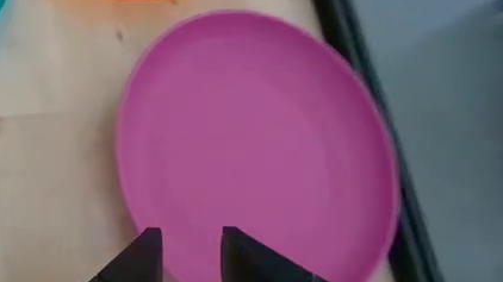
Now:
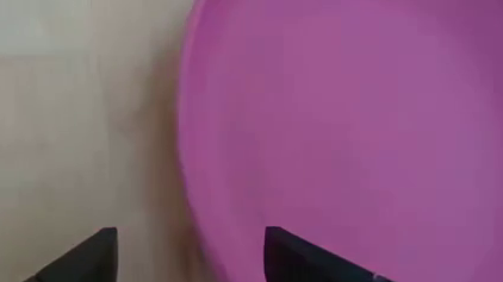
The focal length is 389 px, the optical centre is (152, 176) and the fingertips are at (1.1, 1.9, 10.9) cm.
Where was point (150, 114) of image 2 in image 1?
[99, 151]
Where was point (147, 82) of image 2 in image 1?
[96, 130]
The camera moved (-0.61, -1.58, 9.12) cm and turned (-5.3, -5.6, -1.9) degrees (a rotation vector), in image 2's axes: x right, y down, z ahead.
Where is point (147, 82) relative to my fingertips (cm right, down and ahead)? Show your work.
Same point in image 1: (96, 130)
Lens distortion: small, but there's too little parallax to triangulate reliably
Estimated depth ≈ 13.2 cm
Right of the camera = (x - centre x) × depth / focal length = (147 - 152) × 13.2 / 389 = -0.2 cm
Down from the camera = (y - centre y) × depth / focal length = (82 - 176) × 13.2 / 389 = -3.2 cm
From the fingertips = (right, down, depth) - fingertips = (-0.2, -3.2, 13.2) - (1.1, 1.9, 10.9) = (-1.3, -5.1, 2.3) cm
Between the fingers? no
